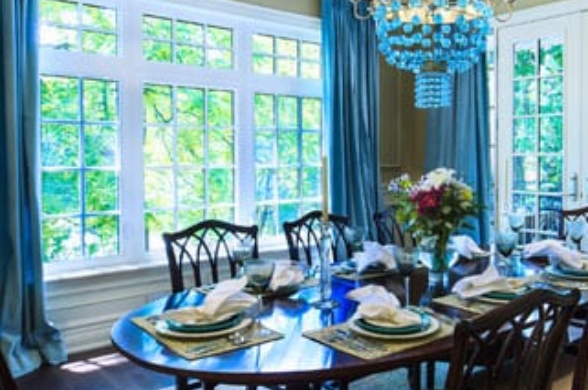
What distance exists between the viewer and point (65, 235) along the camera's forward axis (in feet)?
12.5

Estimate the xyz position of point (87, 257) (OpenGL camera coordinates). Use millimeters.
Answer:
(-1316, -393, -3872)

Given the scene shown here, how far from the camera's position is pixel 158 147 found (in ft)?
13.4

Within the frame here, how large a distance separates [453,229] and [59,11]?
9.31 feet

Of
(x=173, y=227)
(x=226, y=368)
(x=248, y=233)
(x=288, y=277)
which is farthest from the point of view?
(x=173, y=227)

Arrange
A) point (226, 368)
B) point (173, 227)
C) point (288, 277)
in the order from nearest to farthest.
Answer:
point (226, 368) < point (288, 277) < point (173, 227)

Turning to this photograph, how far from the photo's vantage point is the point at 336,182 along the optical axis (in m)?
4.62

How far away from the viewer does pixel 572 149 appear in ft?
13.5

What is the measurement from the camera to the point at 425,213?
230 centimetres

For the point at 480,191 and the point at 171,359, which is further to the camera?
the point at 480,191

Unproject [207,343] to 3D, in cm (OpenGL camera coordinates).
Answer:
(-24, -43, -171)

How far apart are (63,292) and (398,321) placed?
2622 millimetres

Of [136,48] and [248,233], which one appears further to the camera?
[136,48]

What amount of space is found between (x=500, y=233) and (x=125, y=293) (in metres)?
2.51

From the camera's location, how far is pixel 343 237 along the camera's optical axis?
304cm

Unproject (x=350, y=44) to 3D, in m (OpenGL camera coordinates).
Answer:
(0.48, 1.25, -4.68)

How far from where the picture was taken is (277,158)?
4604mm

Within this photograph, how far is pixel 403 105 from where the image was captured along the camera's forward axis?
5333 mm

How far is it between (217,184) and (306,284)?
210 cm

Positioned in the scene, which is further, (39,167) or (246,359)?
(39,167)

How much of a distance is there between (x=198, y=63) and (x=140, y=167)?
0.87 m

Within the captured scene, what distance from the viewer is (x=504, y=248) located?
249 centimetres

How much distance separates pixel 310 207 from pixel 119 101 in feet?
5.67
